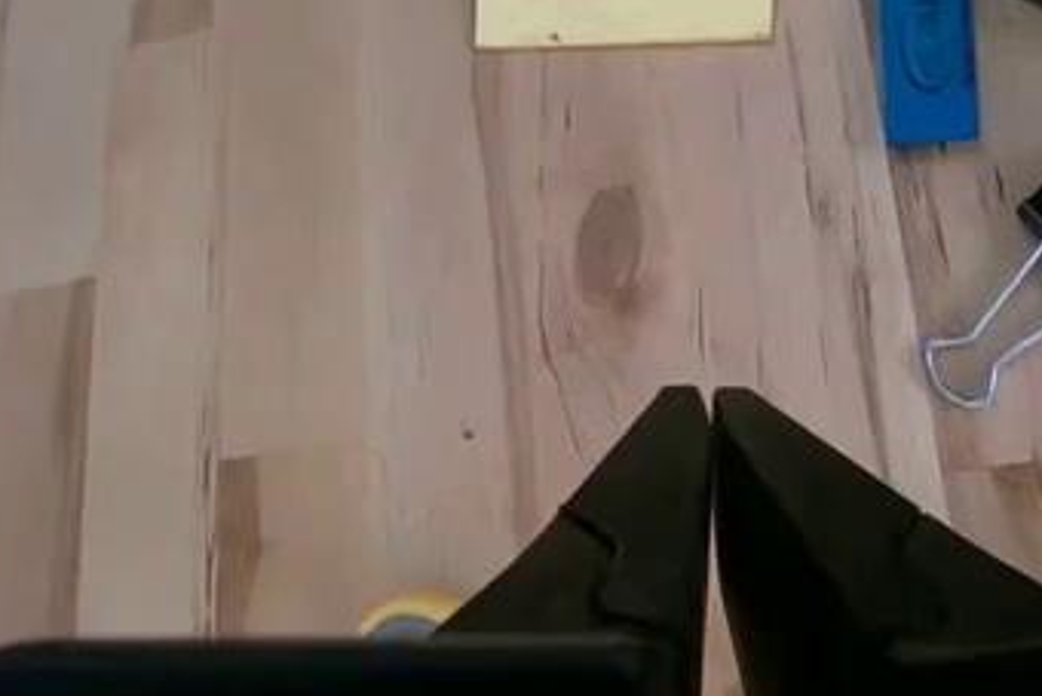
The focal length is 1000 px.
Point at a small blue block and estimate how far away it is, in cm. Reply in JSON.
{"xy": [930, 96], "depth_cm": 21.0}
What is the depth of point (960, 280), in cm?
20.5
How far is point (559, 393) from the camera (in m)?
0.23
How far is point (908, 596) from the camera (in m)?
0.06
